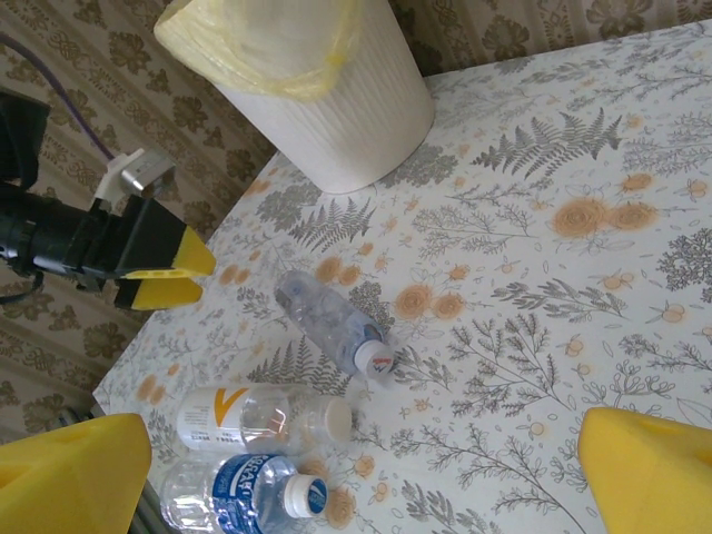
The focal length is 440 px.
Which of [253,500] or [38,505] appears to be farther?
[253,500]

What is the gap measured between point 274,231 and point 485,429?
1.516 feet

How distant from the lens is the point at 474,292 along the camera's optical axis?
0.409 metres

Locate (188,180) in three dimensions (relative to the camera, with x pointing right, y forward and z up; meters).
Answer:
(-0.329, 0.834, 0.165)

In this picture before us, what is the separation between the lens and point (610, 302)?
0.333m

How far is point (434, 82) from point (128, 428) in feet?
2.291

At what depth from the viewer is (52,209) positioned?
33.1cm

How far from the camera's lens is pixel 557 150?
0.454 meters

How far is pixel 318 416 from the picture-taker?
36.2 cm

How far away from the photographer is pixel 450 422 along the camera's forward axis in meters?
0.347

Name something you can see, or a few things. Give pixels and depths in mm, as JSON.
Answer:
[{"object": "blue label", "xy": [239, 490], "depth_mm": 342}, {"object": "bin", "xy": [356, 122], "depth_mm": 534}]

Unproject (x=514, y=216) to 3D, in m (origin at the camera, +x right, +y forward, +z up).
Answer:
(0.156, 0.435, 0.050)

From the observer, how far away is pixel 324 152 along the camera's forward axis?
1.866ft

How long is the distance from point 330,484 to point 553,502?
0.595ft

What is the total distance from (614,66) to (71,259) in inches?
22.27

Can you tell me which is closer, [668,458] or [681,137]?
[668,458]

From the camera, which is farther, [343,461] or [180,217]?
[180,217]

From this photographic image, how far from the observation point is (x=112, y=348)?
2.542 ft
